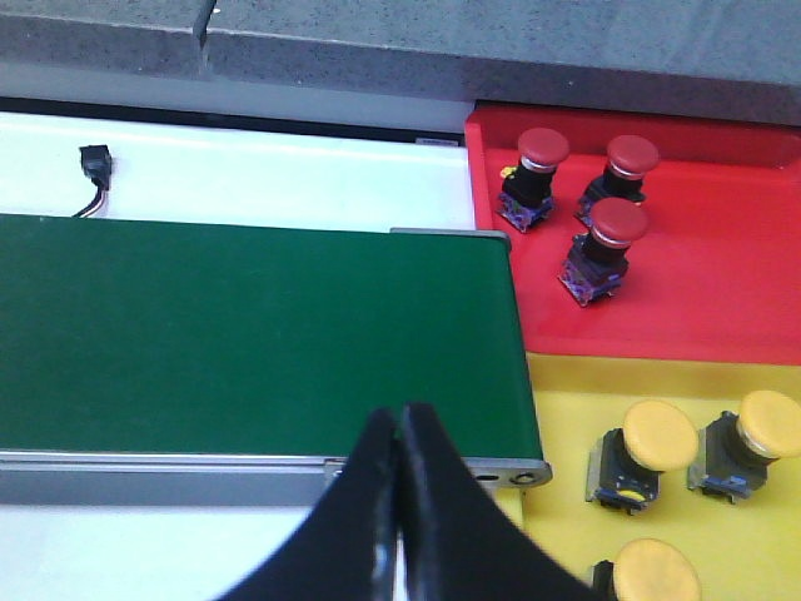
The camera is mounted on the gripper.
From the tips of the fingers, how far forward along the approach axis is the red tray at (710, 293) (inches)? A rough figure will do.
13in

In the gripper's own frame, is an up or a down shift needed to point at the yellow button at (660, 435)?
Down

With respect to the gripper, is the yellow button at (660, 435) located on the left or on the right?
Right

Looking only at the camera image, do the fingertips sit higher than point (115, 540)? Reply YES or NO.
YES

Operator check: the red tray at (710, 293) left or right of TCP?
Right

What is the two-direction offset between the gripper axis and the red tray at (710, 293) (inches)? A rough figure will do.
9in to the right, then 4in down

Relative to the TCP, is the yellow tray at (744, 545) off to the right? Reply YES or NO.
YES

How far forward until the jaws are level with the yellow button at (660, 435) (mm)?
168mm

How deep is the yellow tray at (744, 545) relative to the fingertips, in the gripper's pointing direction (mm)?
185mm

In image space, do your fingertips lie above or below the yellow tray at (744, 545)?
Above

